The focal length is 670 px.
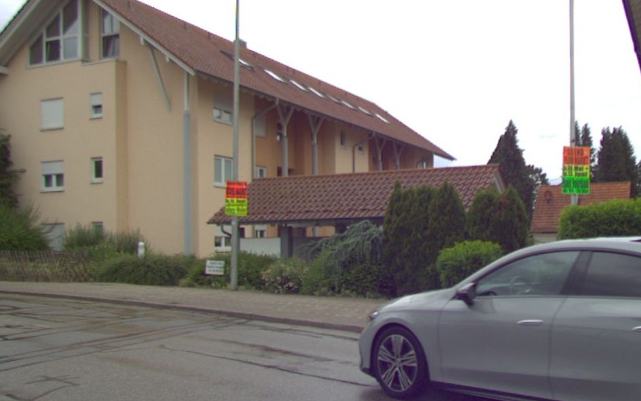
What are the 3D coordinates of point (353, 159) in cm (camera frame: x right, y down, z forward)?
(209, -243, 4139)

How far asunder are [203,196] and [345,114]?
13793 millimetres

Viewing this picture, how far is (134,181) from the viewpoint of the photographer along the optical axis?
3059cm

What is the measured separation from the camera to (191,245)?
2880 cm

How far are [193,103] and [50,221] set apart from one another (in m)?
8.90

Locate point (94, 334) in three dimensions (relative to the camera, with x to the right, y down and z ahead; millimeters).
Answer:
(-3348, 1964, 10531)

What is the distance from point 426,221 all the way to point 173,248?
16.6 meters

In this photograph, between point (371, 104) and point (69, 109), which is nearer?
point (69, 109)

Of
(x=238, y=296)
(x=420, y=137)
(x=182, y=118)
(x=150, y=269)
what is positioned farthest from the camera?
(x=420, y=137)

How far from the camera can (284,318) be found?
39.7 ft

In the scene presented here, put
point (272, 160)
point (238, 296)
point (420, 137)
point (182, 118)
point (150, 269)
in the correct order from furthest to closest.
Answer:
point (420, 137), point (272, 160), point (182, 118), point (150, 269), point (238, 296)

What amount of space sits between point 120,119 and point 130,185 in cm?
280

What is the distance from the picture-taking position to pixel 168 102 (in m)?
29.8

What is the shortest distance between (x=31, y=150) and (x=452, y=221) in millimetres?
24337

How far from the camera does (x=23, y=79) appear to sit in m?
33.3

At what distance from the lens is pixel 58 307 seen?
1556cm

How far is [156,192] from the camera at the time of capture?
2996cm

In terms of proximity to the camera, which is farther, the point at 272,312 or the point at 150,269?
the point at 150,269

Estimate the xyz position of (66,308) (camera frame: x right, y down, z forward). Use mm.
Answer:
(-5399, 2285, 15180)

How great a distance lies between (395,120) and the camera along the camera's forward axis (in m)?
55.3

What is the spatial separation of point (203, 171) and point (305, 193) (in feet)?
30.2

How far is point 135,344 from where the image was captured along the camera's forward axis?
3023cm

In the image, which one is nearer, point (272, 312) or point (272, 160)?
point (272, 312)
